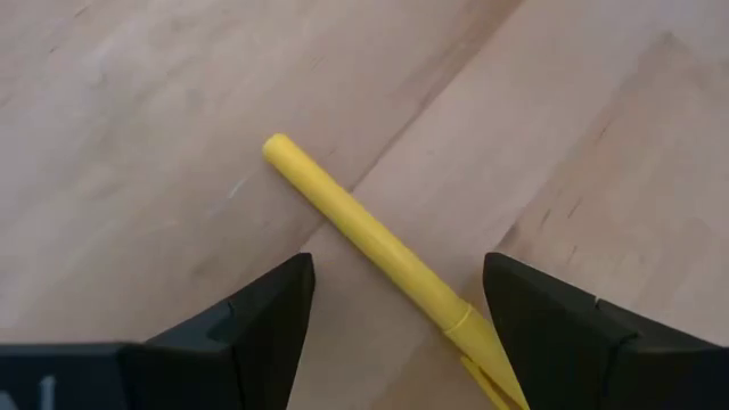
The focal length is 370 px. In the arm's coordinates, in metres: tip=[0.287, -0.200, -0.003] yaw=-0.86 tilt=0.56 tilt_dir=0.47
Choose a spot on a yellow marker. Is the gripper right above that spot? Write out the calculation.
Yellow marker: pixel (370, 244)
Where the gripper would land: (401, 273)
Gap right in the picture ~ -0.010 m
Gap up in the picture ~ 0.008 m
Picture right, in the arm's axes = (cos(yaw), sin(yaw)) = (cos(-0.86), sin(-0.86)) = (0.652, -0.758)
Picture up, in the arm's axes = (-sin(yaw), cos(yaw)) = (0.758, 0.652)
Move = gap right * picture right + gap up * picture up = -0.010 * (0.652, -0.758) + 0.008 * (0.758, 0.652) = (0.000, 0.013) m
Goal = tip + move = (0.287, -0.200) + (0.000, 0.013) = (0.287, -0.187) m
Distance to move = sqrt(0.000**2 + 0.013**2) = 0.013 m
Lined up (within 0.02 m)? 0.013 < 0.02, so yes
